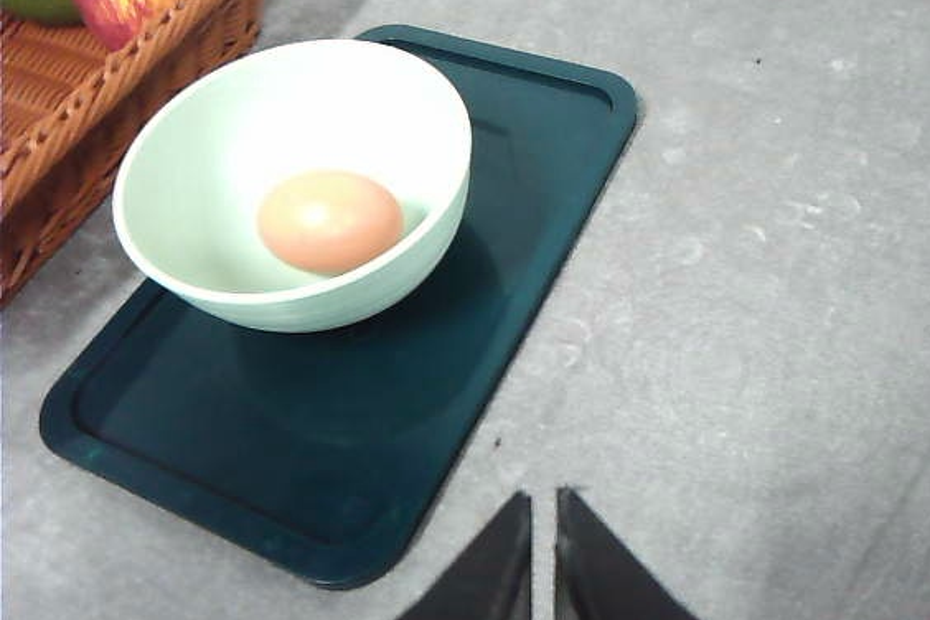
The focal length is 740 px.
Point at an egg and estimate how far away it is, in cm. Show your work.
Position in the image: (327, 221)
Opposite edges: (270, 248), (386, 190)
Size in pixels = √((386 − 270)² + (248 − 190)²) = 130 px
Actual size ≈ 5.2 cm
Distance = focal length × actual size ÷ size in pixels = 740 × 5.2 ÷ 130 = 29.6 cm
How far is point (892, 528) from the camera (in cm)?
25.3
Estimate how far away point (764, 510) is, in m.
0.26
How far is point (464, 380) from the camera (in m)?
0.29
